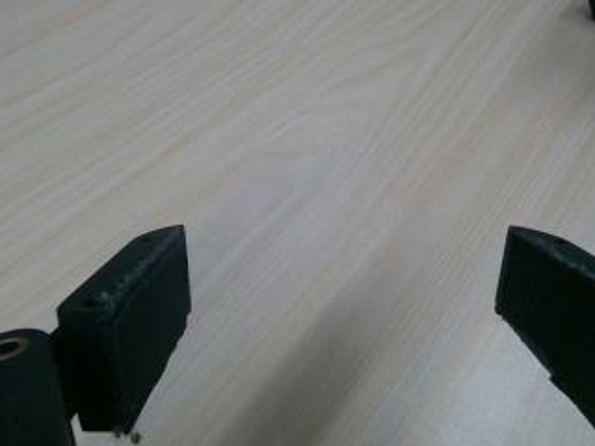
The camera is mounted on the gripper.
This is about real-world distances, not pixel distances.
The straight-line distance between the spot at (45, 326) and the spot at (307, 417) is 103 mm.
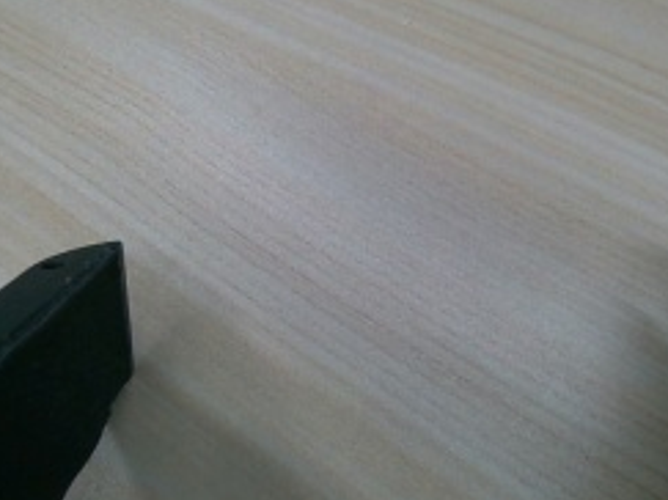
The straight-line distance between the spot at (254, 413) and the spot at (578, 424) is 54 mm.
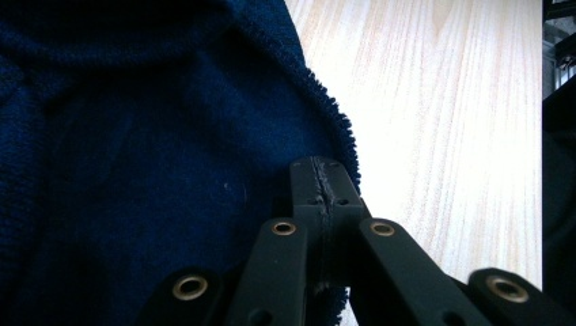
The straight-line distance between the spot at (276, 139) and the spot at (488, 307) is 74 mm.
